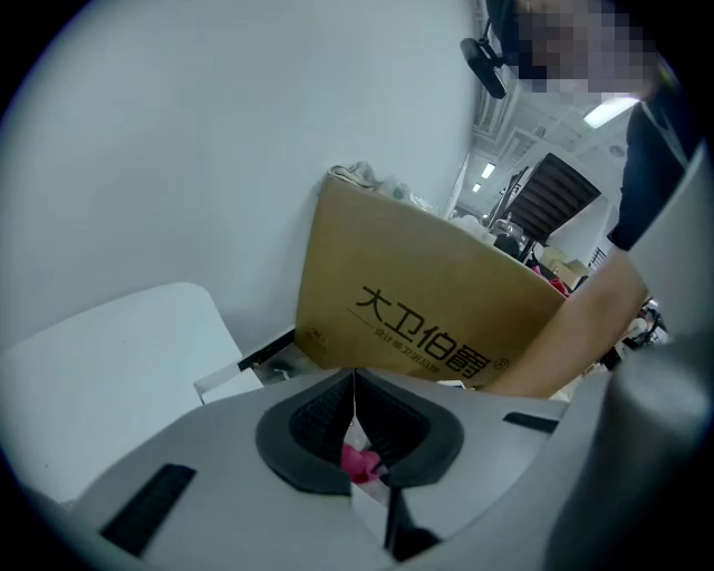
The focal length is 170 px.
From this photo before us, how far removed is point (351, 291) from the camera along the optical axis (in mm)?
420

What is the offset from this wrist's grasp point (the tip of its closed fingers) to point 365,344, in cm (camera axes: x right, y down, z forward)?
(2.2, 10.7, 33.8)

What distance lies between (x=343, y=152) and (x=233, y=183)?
29.6 cm

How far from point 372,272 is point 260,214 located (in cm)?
27.1

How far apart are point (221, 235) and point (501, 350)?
59.2 centimetres

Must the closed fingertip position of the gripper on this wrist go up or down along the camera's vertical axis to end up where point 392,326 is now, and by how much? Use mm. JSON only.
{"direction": "down", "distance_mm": 41}

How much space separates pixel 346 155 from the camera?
1.310ft

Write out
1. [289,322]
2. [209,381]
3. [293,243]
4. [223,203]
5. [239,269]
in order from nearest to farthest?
[209,381] → [223,203] → [239,269] → [293,243] → [289,322]

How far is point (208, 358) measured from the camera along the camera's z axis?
0.11m

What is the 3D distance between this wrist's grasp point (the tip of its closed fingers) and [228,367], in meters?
0.12

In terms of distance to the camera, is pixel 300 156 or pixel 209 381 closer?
pixel 209 381

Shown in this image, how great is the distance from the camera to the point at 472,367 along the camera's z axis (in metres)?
0.30

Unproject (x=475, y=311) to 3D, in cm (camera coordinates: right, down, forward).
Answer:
(22.7, 4.9, 27.5)

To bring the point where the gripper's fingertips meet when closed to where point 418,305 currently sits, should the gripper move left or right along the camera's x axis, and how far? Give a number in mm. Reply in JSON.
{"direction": "right", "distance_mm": 124}

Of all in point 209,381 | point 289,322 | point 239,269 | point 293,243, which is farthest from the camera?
point 289,322

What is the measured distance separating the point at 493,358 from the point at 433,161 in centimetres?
135.0

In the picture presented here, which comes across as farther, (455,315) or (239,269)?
(239,269)

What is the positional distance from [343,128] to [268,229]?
0.32 meters

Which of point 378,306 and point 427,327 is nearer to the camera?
point 427,327

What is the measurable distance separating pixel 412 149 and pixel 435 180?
86.3 cm

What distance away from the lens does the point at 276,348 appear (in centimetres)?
59.8

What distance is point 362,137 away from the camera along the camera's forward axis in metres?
0.40

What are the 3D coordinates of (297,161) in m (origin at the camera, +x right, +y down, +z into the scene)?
(-0.123, -0.269, 0.306)

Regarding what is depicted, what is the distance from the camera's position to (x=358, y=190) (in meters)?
0.34

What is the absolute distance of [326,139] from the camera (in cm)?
32.4

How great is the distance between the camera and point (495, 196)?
3.40 metres

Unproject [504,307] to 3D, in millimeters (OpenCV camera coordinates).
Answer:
(273, 39, 246)
